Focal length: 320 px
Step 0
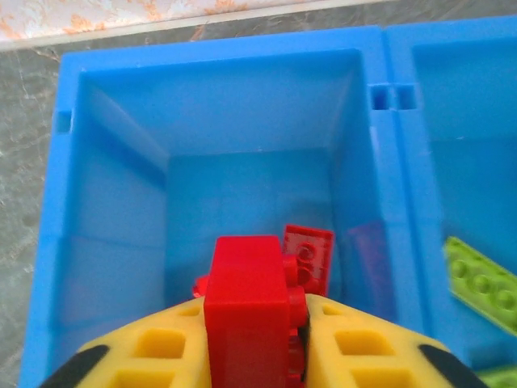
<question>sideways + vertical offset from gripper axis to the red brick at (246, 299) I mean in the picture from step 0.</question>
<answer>0.4 cm to the left, 2.0 cm up</answer>
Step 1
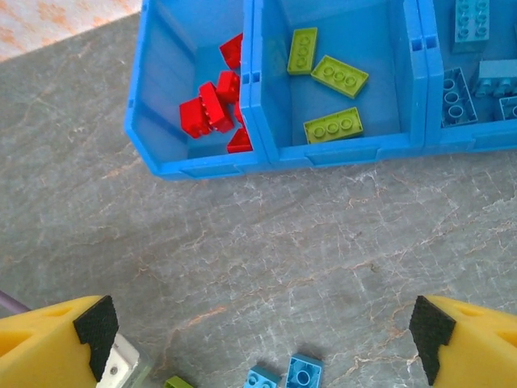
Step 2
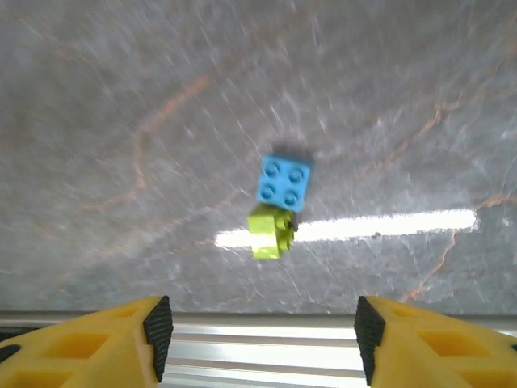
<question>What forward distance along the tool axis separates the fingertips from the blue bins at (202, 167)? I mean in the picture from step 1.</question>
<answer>27.6 cm</answer>
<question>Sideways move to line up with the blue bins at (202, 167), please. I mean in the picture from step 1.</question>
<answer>7.0 cm to the left</answer>
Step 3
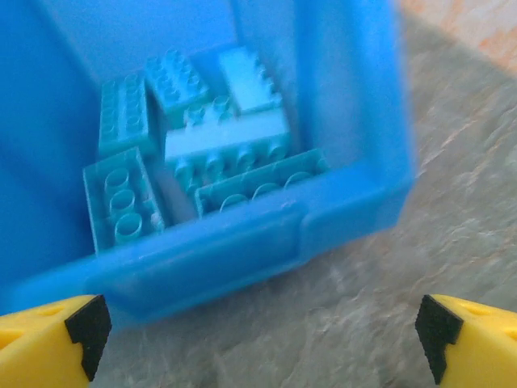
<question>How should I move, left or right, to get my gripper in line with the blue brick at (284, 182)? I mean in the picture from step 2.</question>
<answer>Right</answer>
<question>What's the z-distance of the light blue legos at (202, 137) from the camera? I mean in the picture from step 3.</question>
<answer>16.4 cm</answer>
